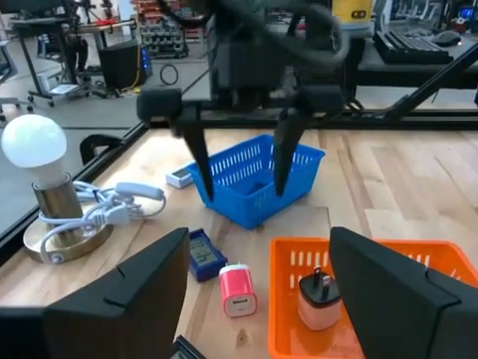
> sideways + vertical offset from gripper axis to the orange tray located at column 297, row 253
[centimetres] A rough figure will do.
To center the orange tray located at column 297, row 253 on the tool axis, the gripper moves 4 centimetres right and 10 centimetres down.
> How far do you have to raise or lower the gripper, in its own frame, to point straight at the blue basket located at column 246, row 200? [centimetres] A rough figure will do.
The TCP, moving up or down in the end effector's frame to center on the blue basket located at column 246, row 200, needs to go 9 centimetres down.
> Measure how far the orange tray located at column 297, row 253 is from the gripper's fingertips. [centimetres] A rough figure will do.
It measures 18 centimetres.
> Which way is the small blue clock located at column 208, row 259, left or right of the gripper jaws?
Left, no doubt.
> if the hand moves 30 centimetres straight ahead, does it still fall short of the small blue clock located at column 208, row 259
No
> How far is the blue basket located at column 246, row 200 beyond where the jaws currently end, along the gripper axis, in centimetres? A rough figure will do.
About 23 centimetres.
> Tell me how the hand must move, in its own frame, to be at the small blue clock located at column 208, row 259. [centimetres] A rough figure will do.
It's 4 centimetres left, 13 centimetres down and 18 centimetres forward in the gripper's frame.
